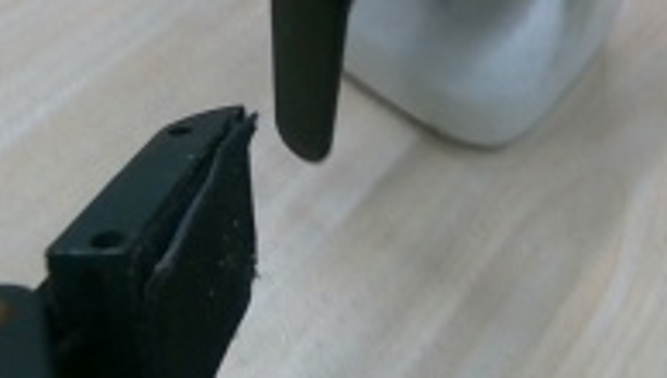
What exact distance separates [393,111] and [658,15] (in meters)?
0.095

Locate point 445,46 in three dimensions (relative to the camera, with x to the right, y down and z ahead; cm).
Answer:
(2.8, -3.5, 18.1)

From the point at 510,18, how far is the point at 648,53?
0.071 meters

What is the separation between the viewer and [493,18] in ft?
0.562

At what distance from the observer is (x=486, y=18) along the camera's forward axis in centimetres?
17.2

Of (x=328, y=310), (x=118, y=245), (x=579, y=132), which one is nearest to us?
(x=118, y=245)

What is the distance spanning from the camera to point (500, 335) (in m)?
0.174

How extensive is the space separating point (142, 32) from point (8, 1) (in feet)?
0.138

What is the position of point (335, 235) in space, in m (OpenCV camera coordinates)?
(0.001, 0.011, 0.188)

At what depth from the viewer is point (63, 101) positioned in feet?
0.688

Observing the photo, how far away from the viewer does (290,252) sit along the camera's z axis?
186mm

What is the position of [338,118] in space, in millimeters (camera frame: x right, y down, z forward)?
(2, -20, 206)

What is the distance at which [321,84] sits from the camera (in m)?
0.155

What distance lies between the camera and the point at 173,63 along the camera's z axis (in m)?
0.216

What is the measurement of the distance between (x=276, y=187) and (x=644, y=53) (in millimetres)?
118

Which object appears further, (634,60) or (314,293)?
(634,60)

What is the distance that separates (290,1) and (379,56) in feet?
0.183

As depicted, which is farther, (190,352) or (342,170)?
(342,170)

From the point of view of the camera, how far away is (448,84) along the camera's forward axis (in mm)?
188

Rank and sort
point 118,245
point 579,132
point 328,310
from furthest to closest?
point 579,132 → point 328,310 → point 118,245

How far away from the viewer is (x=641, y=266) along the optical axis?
0.181 metres

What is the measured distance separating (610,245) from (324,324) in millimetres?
73

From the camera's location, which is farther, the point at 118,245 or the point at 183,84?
the point at 183,84
